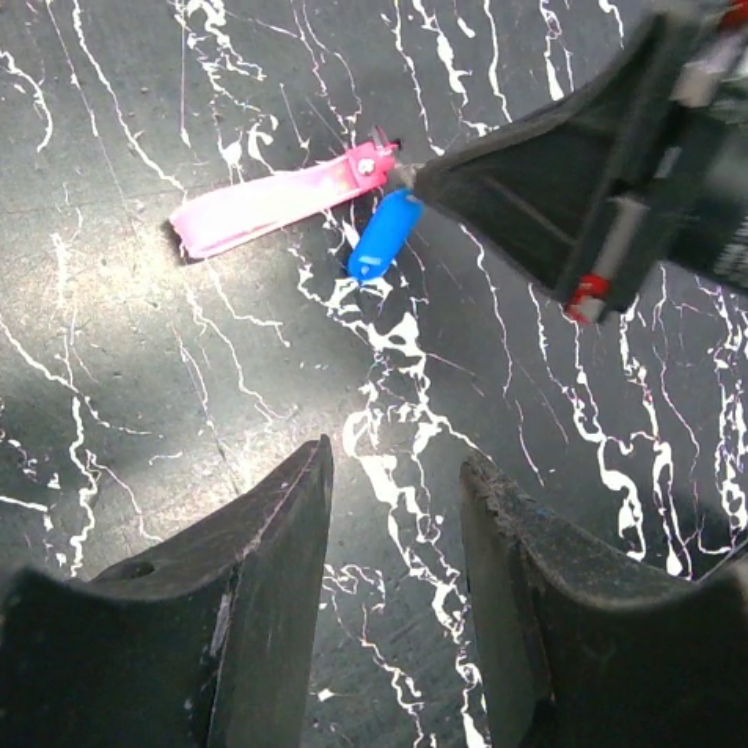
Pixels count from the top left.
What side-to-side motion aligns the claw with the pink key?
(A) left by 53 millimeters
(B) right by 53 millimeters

A

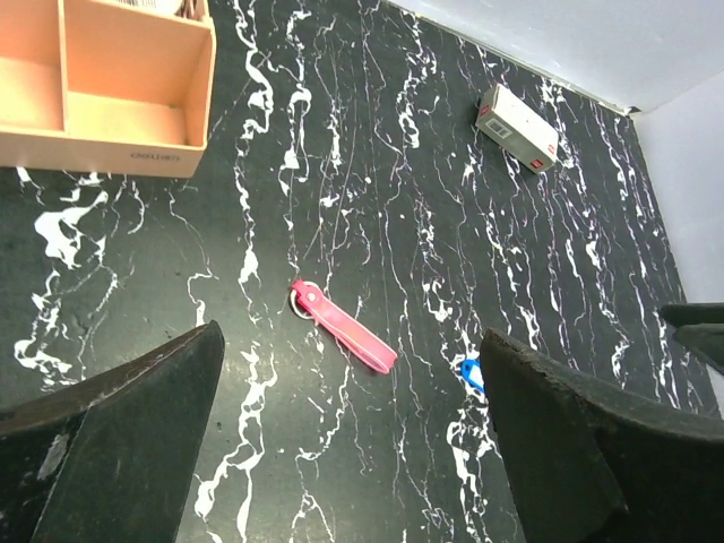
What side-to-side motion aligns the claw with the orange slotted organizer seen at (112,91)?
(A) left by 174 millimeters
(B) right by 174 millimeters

A

